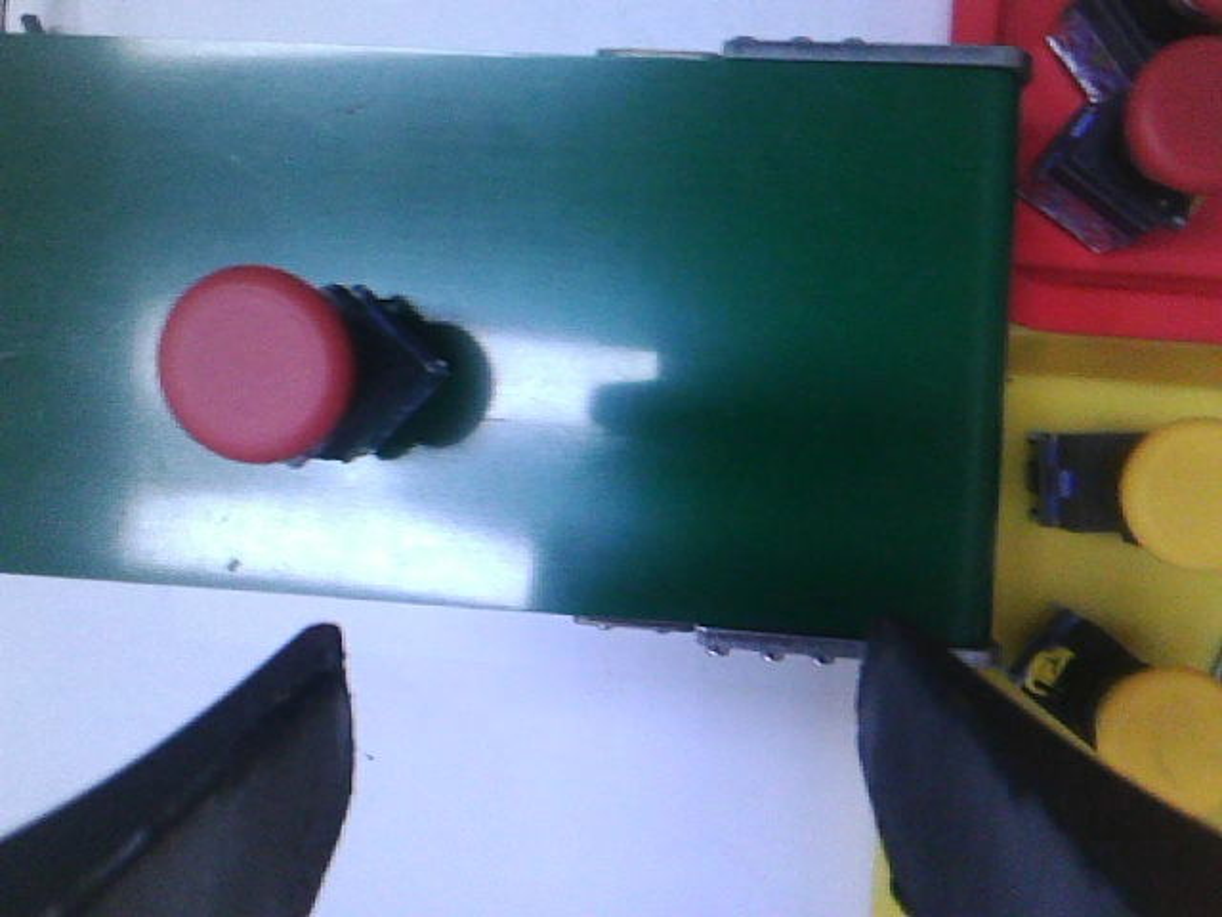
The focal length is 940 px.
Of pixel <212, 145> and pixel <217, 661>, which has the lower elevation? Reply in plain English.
It's pixel <217, 661>.
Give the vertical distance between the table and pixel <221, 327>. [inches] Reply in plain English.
Its height is 5 inches.
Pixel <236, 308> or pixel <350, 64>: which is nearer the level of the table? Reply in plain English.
Pixel <350, 64> is lower.
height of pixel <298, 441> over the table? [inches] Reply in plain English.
Its height is 5 inches.
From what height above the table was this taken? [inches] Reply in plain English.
The camera is at 12 inches.
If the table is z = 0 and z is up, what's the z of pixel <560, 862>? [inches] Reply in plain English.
Its height is 0 inches.
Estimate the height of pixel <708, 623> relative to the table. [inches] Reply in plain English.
It's 3 inches up.
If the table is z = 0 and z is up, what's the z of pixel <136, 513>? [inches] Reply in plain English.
Its height is 3 inches.
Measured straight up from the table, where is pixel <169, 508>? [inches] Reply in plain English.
Its height is 3 inches.
